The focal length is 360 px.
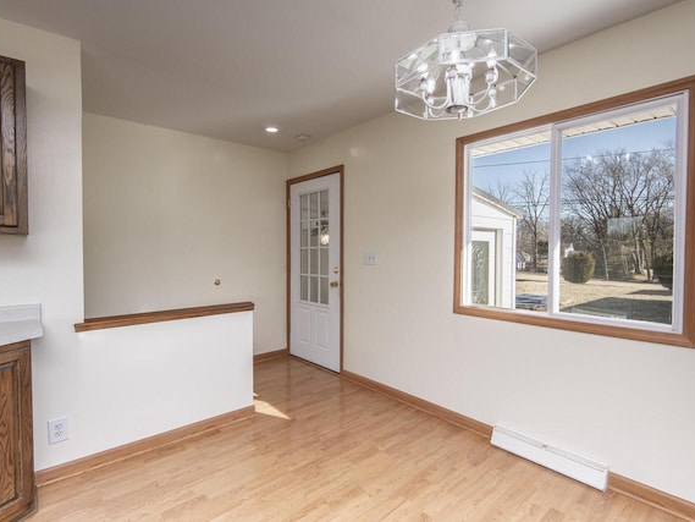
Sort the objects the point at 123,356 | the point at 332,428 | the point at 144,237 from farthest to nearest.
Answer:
the point at 144,237
the point at 332,428
the point at 123,356

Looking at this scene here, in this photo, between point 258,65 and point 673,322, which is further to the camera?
point 258,65

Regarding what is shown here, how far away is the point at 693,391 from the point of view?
1.78 m

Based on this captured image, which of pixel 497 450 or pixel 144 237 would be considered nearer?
pixel 497 450

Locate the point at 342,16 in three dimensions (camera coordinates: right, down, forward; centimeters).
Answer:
(-3, -123, 184)

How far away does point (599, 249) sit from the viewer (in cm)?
214

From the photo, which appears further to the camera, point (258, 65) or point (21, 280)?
point (258, 65)

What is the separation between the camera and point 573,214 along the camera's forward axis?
7.30 ft

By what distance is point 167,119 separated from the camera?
10.5 feet

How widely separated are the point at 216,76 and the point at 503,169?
6.76 feet

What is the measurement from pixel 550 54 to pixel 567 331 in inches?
65.4

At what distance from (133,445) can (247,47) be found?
251 cm

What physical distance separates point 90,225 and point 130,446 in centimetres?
190

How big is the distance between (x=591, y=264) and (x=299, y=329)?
9.92ft

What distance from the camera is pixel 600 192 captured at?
2130 mm

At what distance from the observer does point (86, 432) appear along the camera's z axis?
2.09m

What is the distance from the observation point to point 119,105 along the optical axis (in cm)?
287

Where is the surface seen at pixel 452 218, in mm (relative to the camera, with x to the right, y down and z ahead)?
(780, -319, 2739)

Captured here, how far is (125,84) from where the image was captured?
2529 mm

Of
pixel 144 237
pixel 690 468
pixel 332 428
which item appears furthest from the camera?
pixel 144 237

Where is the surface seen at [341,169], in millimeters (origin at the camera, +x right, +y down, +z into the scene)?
(-66, -924, 3677)

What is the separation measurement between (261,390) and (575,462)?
7.89 feet

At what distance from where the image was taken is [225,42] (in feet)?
6.70
